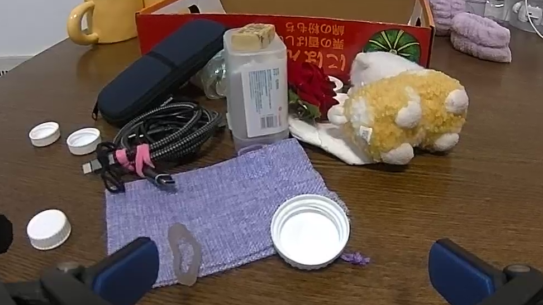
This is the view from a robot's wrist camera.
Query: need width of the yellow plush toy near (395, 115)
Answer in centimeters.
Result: I'd estimate 5.9 cm.
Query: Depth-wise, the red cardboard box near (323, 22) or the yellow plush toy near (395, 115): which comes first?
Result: The yellow plush toy, it seems.
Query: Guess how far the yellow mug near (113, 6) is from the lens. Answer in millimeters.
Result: Estimated at 562 mm.
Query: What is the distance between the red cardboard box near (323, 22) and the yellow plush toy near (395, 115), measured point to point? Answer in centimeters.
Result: About 16.6 cm.
